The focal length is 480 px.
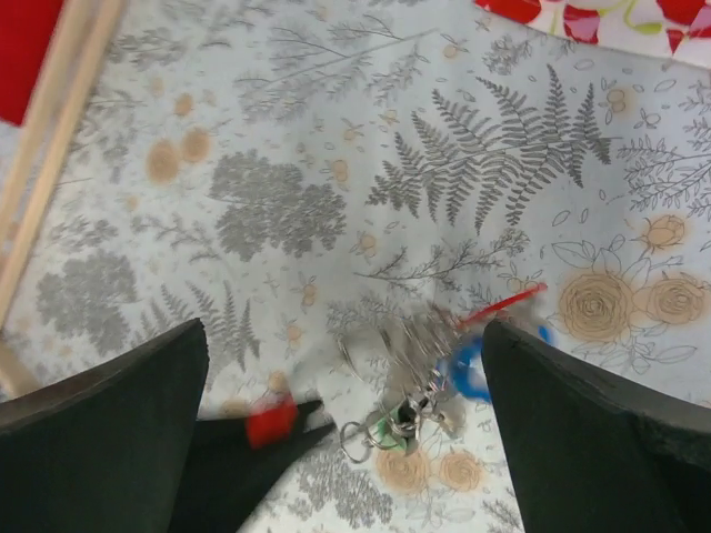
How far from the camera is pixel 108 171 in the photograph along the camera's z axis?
458 mm

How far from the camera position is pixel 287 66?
0.373 meters

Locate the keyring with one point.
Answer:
(409, 418)

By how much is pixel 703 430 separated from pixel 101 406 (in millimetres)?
95

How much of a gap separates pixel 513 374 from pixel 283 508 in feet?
1.082

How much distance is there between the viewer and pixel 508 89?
308mm

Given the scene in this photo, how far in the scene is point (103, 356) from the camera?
1.542 feet

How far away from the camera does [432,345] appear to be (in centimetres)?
33.3

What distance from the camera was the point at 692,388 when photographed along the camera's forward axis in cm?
27.2

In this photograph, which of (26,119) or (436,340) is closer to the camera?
(436,340)

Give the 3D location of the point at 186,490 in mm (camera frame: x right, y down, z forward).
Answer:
(-57, 76, 160)

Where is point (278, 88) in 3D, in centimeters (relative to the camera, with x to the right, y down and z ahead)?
(-6.1, -14.0, 37.7)

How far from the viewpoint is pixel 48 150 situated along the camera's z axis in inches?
18.57

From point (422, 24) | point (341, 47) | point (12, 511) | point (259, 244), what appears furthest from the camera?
point (259, 244)

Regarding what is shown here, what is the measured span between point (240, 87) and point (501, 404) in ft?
1.135

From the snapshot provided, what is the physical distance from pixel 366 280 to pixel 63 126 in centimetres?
34.8

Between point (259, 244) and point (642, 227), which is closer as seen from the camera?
point (642, 227)

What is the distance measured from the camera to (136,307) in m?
0.449
